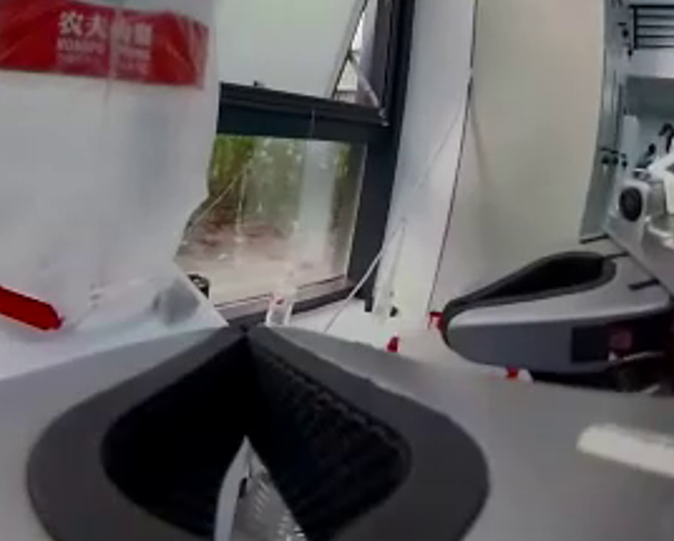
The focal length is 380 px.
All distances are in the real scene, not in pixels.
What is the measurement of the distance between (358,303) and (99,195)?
1.375 m

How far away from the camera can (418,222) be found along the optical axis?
1437mm

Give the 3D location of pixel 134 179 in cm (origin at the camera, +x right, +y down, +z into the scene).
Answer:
(-15.3, -6.3, 25.6)

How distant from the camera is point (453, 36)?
1.169m

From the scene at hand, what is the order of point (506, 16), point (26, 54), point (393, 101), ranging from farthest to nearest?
point (393, 101) > point (506, 16) > point (26, 54)

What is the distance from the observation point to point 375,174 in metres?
1.492

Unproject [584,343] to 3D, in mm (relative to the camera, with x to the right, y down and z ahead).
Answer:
(110, 37, 170)

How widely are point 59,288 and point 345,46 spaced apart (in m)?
1.302

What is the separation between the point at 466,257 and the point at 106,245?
49.05 inches

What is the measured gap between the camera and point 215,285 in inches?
47.96

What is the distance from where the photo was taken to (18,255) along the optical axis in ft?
0.730

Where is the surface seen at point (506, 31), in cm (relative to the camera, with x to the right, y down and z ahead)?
(59.1, -72.2, 105.7)

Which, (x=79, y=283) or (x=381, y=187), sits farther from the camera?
(x=381, y=187)

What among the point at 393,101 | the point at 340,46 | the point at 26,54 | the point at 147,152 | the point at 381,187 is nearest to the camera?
the point at 26,54

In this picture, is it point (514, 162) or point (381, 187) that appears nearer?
point (514, 162)

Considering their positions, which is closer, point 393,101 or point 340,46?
point 340,46

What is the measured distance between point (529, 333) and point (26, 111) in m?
0.311

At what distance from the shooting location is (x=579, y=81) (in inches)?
38.13

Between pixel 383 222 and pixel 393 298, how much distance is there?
29.7cm

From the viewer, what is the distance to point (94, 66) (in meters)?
0.187

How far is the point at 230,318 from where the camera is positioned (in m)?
1.199

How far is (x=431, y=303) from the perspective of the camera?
147.4 centimetres

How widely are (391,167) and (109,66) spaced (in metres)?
1.343
